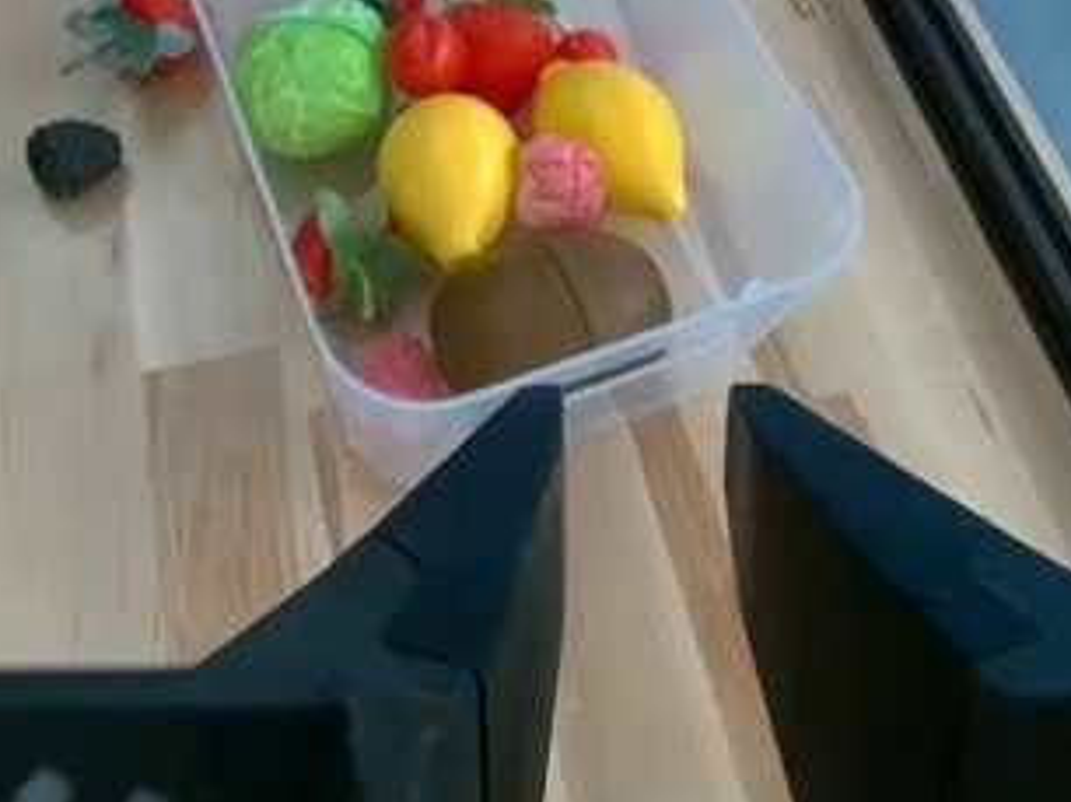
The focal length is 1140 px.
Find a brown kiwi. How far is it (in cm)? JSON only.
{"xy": [551, 299], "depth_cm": 30.2}
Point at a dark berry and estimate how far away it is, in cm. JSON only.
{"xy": [71, 155], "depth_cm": 33.5}
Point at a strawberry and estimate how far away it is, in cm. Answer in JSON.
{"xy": [131, 26], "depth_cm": 35.4}
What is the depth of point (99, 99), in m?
0.366
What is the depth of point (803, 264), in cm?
32.5
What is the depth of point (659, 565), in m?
0.311
